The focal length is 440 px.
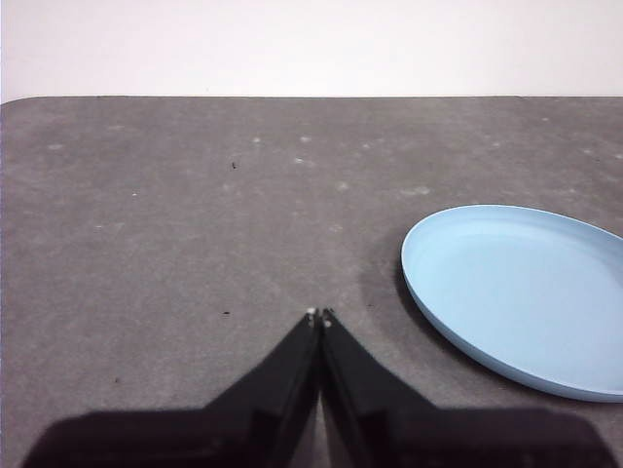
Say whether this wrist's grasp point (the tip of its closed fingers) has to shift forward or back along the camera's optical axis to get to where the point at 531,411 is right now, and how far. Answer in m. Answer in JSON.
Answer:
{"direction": "back", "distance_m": 0.075}

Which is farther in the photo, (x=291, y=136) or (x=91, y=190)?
(x=291, y=136)

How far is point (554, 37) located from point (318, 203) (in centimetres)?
62.1

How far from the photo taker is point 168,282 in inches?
12.96

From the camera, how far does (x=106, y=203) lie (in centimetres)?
42.2

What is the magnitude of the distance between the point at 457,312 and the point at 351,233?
0.411ft

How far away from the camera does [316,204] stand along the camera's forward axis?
1.454 feet

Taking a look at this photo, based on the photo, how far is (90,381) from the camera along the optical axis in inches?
9.95

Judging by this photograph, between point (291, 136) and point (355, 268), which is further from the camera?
point (291, 136)

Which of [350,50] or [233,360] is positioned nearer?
[233,360]

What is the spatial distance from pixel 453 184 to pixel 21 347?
16.54 inches

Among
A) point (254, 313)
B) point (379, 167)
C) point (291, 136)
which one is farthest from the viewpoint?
point (291, 136)

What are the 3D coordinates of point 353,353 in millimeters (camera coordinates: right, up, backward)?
(8, -27, -101)

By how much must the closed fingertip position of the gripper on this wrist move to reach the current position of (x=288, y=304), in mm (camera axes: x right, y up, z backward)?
(-22, -23, -182)

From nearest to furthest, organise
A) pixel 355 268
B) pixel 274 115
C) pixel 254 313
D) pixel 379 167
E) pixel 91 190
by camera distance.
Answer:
pixel 254 313 < pixel 355 268 < pixel 91 190 < pixel 379 167 < pixel 274 115

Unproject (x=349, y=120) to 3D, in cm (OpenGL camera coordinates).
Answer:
(4.6, 17.3, -66.6)

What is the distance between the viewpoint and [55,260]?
13.56 inches

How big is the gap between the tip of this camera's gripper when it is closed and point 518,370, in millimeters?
160

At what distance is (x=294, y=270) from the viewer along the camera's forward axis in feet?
1.143

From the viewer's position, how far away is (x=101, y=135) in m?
0.569

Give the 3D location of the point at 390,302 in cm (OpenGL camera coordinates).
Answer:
(5.2, -4.9, -32.2)

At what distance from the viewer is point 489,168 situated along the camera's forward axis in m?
0.539

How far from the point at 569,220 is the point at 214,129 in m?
0.446

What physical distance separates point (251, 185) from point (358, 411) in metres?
0.410

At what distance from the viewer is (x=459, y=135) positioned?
0.633 metres

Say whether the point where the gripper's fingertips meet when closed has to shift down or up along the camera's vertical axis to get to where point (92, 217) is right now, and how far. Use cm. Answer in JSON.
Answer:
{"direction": "up", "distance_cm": 4.2}

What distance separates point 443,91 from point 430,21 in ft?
0.398
